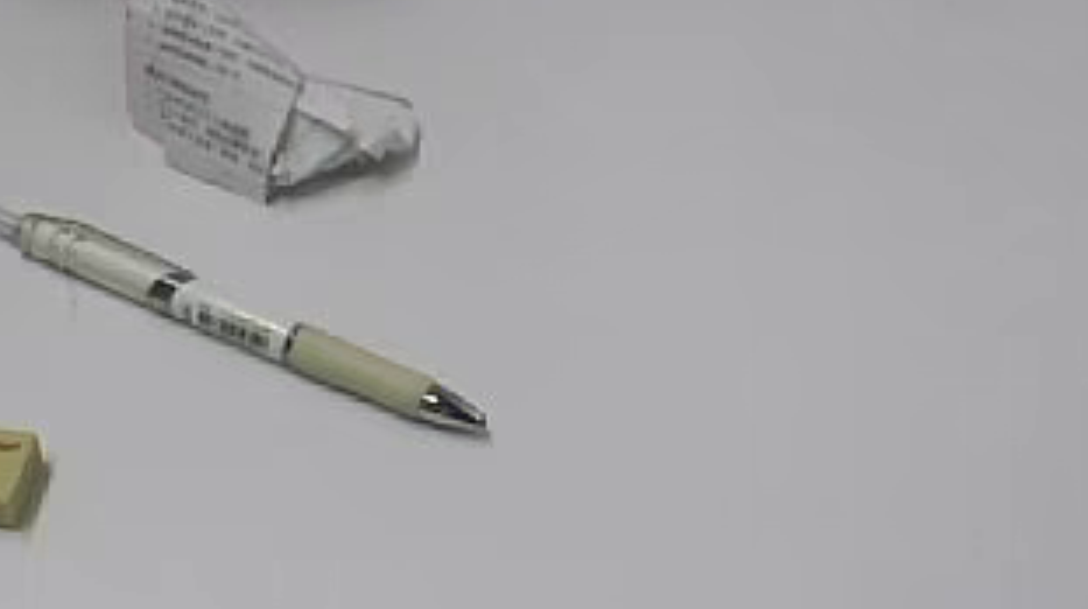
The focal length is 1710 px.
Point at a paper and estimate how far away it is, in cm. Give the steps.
Pixel: (243, 120)
Edge pixels: (192, 173), (269, 47)
Apparent size = sqrt((269 - 192)^2 + (173 - 47)^2) = 148 px
True size: about 4.1 cm
Distance = focal length * true size / apparent size = 1710 * 4.1 / 148 = 47.4 cm
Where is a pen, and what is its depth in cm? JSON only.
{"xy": [64, 243], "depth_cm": 44.7}
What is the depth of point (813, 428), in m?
0.43
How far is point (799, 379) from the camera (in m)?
0.44
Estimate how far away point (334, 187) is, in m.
0.48
